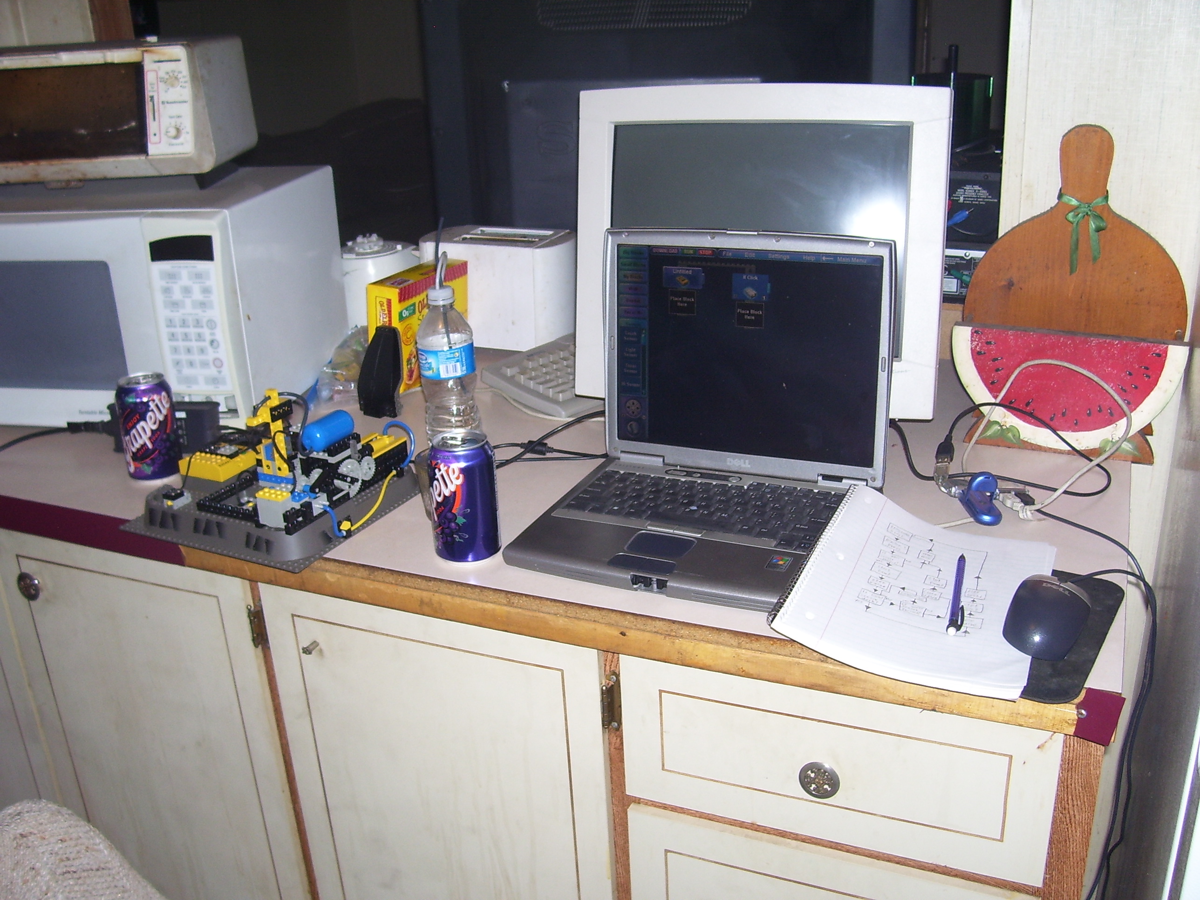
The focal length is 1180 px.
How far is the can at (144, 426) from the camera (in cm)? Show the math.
Edges: (140, 373), (155, 479)
Actual size ~ 12.9 cm
Apparent size = sqrt((155 - 140)**2 + (479 - 373)**2) = 107 px
Depth = focal length * actual size / apparent size = 1180 * 12.9 / 107 = 142.3 cm
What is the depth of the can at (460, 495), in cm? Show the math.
Edges: (458, 429), (468, 562)
Actual size ~ 13.2 cm
Apparent size = sqrt((468 - 458)**2 + (562 - 429)**2) = 133 px
Depth = focal length * actual size / apparent size = 1180 * 13.2 / 133 = 117.1 cm
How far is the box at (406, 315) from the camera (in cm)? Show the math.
Edges: (415, 265), (414, 388)
Actual size ~ 18.2 cm
Apparent size = sqrt((415 - 414)**2 + (388 - 265)**2) = 123 px
Depth = focal length * actual size / apparent size = 1180 * 18.2 / 123 = 174.6 cm
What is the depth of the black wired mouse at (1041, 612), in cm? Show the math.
Edges: (1070, 582), (1033, 657)
Actual size ~ 6.8 cm
Apparent size = sqrt((1070 - 1033)**2 + (657 - 582)**2) = 84 px
Depth = focal length * actual size / apparent size = 1180 * 6.8 / 84 = 95.5 cm
